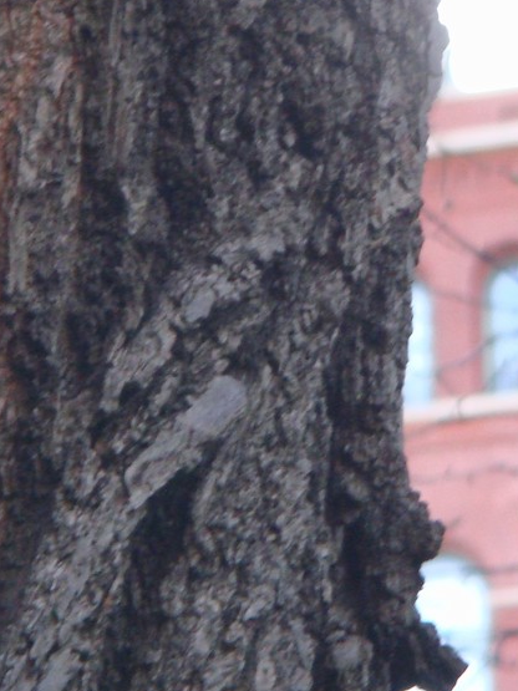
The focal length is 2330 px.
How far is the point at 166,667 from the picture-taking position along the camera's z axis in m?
1.27

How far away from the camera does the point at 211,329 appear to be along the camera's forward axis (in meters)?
1.34

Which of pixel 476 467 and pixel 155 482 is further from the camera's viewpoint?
pixel 476 467

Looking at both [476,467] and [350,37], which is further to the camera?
[476,467]

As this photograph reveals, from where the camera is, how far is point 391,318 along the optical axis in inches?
55.9

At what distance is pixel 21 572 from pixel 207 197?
0.83 ft

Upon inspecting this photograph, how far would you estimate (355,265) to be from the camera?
1400 millimetres

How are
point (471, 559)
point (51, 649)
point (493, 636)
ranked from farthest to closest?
point (471, 559) → point (493, 636) → point (51, 649)

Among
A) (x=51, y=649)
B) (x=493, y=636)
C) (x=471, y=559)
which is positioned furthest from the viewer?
(x=471, y=559)

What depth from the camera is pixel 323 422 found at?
136 centimetres

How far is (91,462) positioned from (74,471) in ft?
0.04

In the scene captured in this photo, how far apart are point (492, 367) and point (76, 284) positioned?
16.9 meters

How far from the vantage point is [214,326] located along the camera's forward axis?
1.34 metres

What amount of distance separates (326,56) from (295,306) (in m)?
0.16

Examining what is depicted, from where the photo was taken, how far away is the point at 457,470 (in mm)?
18197

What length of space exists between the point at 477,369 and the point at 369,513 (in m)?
16.8

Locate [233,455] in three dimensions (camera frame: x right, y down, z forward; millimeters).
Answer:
(-14, 62, 1318)

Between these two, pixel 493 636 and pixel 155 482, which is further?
pixel 493 636

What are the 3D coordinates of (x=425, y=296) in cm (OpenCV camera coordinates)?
(124, -36, 1741)

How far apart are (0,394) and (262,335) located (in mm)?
156

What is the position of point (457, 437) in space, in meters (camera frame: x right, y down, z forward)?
(1.57, 0.73, 18.44)

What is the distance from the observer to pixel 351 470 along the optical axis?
54.5 inches

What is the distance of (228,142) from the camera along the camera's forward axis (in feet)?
4.54
